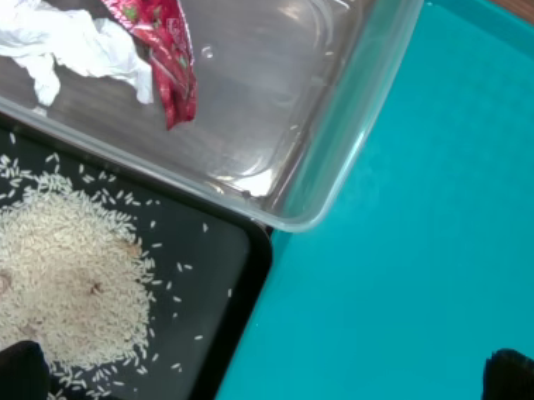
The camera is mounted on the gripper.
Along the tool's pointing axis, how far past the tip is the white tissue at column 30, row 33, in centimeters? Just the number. 21.8
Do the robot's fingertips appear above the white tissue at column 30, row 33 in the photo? no
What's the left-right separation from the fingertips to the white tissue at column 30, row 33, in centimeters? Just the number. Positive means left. 14.2
